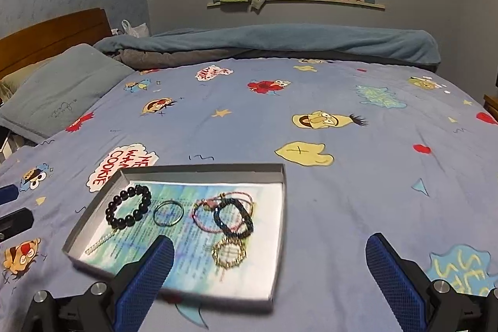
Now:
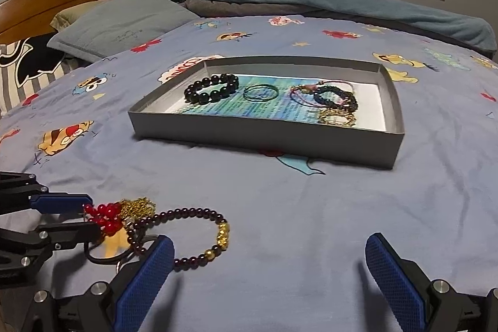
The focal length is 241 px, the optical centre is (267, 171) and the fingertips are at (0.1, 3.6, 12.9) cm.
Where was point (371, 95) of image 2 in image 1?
[272, 204]
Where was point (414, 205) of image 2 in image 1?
out of view
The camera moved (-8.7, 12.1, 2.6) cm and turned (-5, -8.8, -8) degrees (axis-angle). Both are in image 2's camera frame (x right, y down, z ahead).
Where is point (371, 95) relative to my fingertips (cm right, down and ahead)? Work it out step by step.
Match in image 1: (272, 204)
Lens distortion: too large to triangulate
Depth ≈ 28.5 cm
Right of the camera ≈ 13.8 cm
Down from the camera ≈ -10.1 cm
From the fingertips = (right, down, depth) - fingertips = (13.8, -10.1, 28.5) - (0.1, 3.6, 12.9) = (13.7, -13.7, 15.6) cm
Would closing now pinch that exact spot? no
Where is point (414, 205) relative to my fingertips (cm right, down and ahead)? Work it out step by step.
Match in image 1: out of view, so can't triangulate
Depth ≈ 14.9 cm
Right of the camera ≈ 10.7 cm
Down from the camera ≈ 2.5 cm
From the fingertips = (right, down, depth) - fingertips = (10.7, 2.5, 14.9) - (0.1, 3.6, 12.9) = (10.6, -1.1, 2.0) cm
Would closing now pinch that exact spot? no
